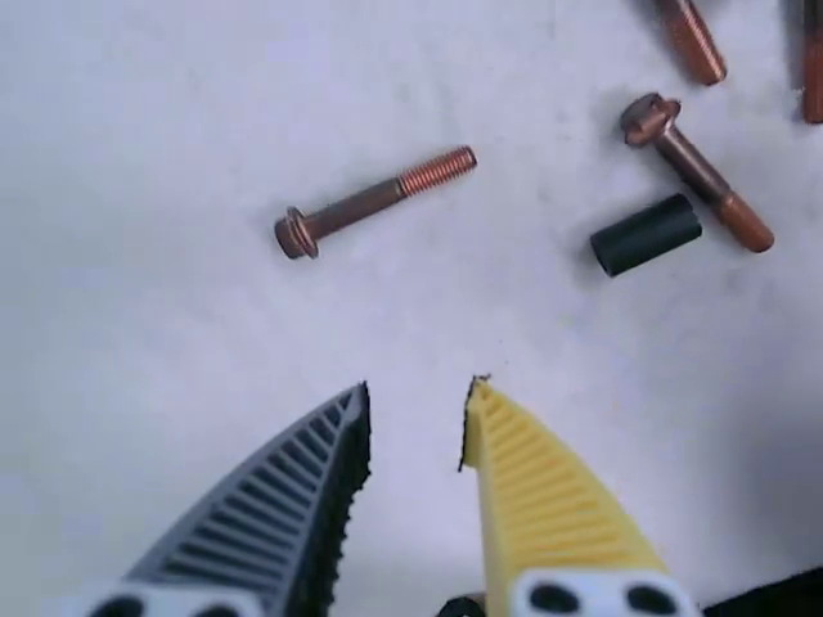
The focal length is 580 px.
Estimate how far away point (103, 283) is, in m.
0.239
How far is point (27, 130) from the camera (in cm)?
22.4
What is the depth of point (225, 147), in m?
0.220
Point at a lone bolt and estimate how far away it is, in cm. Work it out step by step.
Location: (373, 202)
Edges: (278, 241), (461, 175)
Span in the image = sqrt((461 - 278)**2 + (241 - 175)**2) = 195 px
Physical span ~ 7.4 cm
Distance from the camera = focal length * physical span / span in the image = 580 * 7.4 / 195 = 22.0 cm
